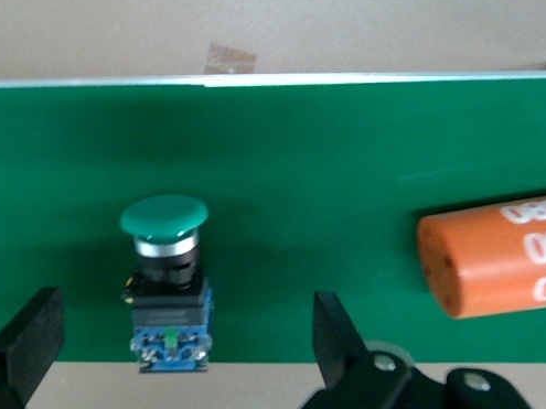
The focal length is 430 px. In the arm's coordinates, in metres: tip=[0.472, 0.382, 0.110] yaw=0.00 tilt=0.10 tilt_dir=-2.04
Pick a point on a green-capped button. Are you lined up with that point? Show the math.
Green-capped button: at (159, 218)
Going straight down, the gripper lands at: (198, 263)
Error right in the image ≈ -0.018 m
Error up in the image ≈ 0.021 m
Image right, in the arm's axes = (cos(yaw), sin(yaw)) = (cos(0.00), sin(0.00)) = (1.000, 0.000)
Image up, in the arm's axes = (-sin(yaw), cos(yaw)) = (0.000, 1.000)
Move = error right × image right + error up × image up = -0.018 × (1.000, 0.000) + 0.021 × (0.000, 1.000) = (-0.018, 0.021) m
Goal = tip + move = (0.472, 0.382) + (-0.018, 0.021) = (0.454, 0.403) m
Length of the move = √((-0.018)² + 0.021²) = 0.028 m
Lined up (within 0.02 m)? 0.028 ≥ 0.02, so no
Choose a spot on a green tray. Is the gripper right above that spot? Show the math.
Green tray: at (0, 189)
Going straight down, the gripper lands at: (198, 263)
Error right in the image ≈ -0.099 m
Error up in the image ≈ 0.030 m
Image right, in the arm's axes = (cos(yaw), sin(yaw)) = (cos(0.00), sin(0.00)) = (1.000, 0.000)
Image up, in the arm's axes = (-sin(yaw), cos(yaw)) = (0.000, 1.000)
Move = error right × image right + error up × image up = -0.099 × (1.000, 0.000) + 0.030 × (0.000, 1.000) = (-0.099, 0.030) m
Goal = tip + move = (0.472, 0.382) + (-0.099, 0.030) = (0.373, 0.412) m
Length of the move = √((-0.099)² + 0.030²) = 0.103 m
Lined up (within 0.02 m)? 0.103 ≥ 0.02, so no
